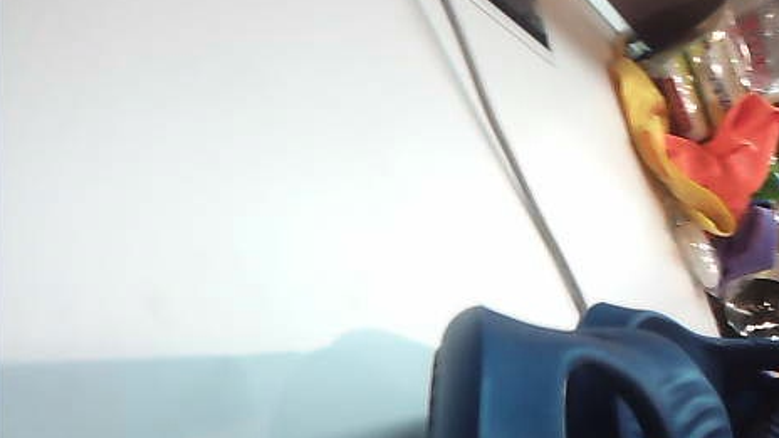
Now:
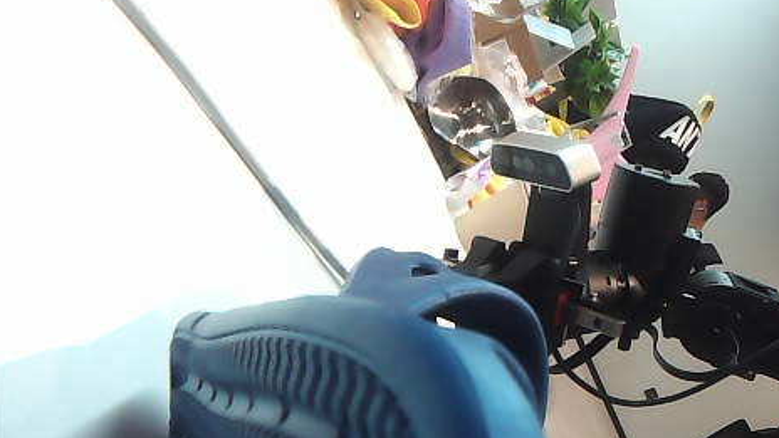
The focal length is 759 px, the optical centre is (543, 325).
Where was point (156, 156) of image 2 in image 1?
[535, 321]
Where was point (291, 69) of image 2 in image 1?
[626, 263]
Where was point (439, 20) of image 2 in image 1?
[747, 230]
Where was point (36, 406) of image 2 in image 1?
out of view
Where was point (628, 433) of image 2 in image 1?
out of view
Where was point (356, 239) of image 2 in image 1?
hidden
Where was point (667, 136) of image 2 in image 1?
out of view
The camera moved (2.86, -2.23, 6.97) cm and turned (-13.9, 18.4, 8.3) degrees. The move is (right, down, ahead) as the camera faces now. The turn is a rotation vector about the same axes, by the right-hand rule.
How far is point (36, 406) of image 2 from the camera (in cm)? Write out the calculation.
Match in image 1: out of view, so can't triangulate
Depth ≈ 27.6 cm
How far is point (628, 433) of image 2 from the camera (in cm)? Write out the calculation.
Match in image 1: out of view, so can't triangulate
Depth ≈ 429.2 cm
